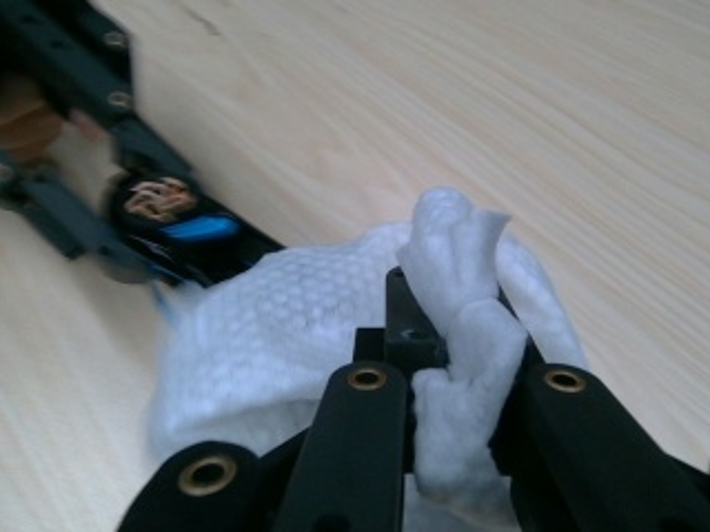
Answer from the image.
The nearer to the camera, of the surface at [538, 36] and the bunched white wet wipe at [300, 326], is the bunched white wet wipe at [300, 326].
The estimated depth of the surface at [606, 282] from the camera is 19.5 cm.
In this image, the depth of the surface at [92, 264] is roughly 21.1 cm.
In this image, the depth of the surface at [533, 497] is roughly 5.9 cm.
The Euclidean distance from the surface at [325, 493] to the surface at [67, 369] measures 17.0 cm.
Measured from the camera, the surface at [325, 493] is 4.8 cm away.
In this photo, of the surface at [67, 369] and the surface at [593, 224], the more distant one is the surface at [593, 224].
